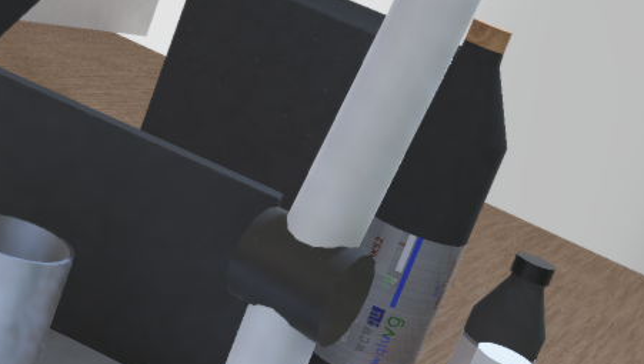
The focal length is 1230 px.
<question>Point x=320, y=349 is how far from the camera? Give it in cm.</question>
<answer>91.6 centimetres</answer>
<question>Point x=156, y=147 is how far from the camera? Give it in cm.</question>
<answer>75.8 centimetres</answer>
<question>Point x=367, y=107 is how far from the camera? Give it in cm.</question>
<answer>67.3 centimetres</answer>
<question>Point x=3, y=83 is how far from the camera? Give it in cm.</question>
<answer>78.1 centimetres</answer>
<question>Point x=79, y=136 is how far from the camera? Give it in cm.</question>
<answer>77.8 centimetres</answer>
